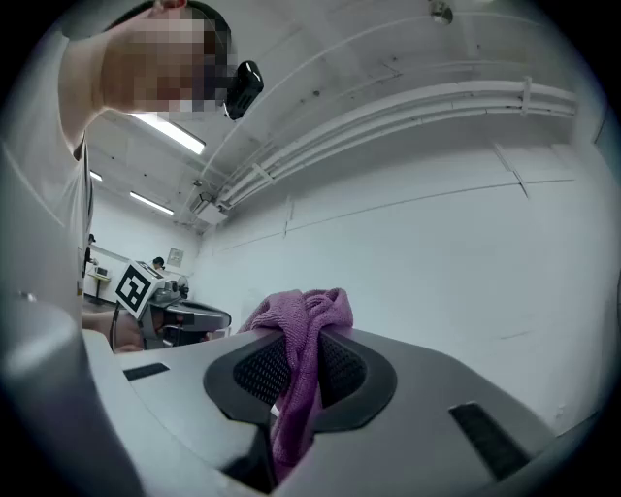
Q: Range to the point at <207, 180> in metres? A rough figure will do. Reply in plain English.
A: It's 2.3 m away.
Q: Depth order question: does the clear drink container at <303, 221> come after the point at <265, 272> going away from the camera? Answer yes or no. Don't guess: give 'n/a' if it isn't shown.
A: n/a
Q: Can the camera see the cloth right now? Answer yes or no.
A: yes
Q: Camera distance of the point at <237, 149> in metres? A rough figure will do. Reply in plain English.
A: Looks like 2.1 m.
